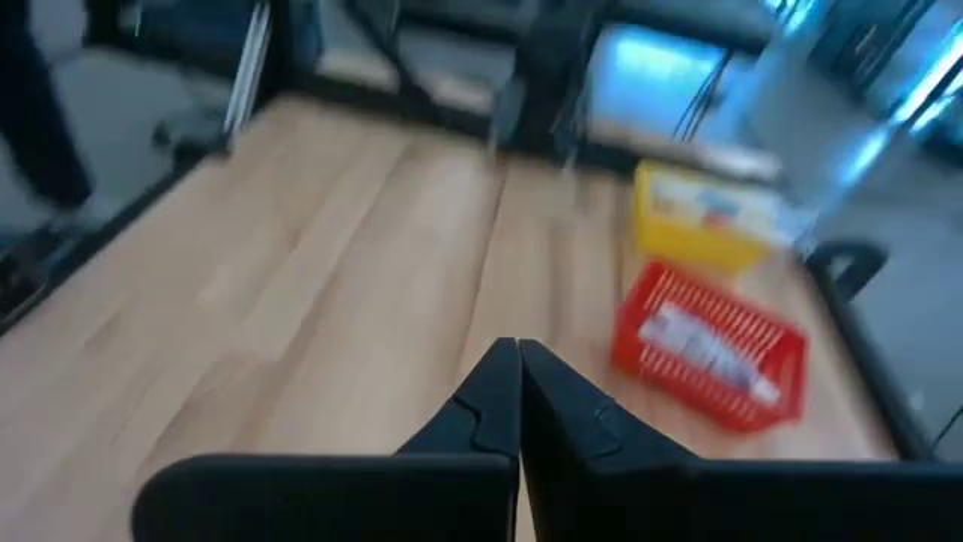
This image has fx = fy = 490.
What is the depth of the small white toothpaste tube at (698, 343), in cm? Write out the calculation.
Actual size ~ 12.3 cm
Edge pixels: (650, 317), (772, 382)
Size in the image = sqrt((772 - 650)**2 + (382 - 317)**2) = 138 px
Depth = focal length * actual size / size in the image = 490 * 12.3 / 138 = 43.7 cm
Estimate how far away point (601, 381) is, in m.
0.420
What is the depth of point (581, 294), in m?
0.493
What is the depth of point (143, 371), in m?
0.353
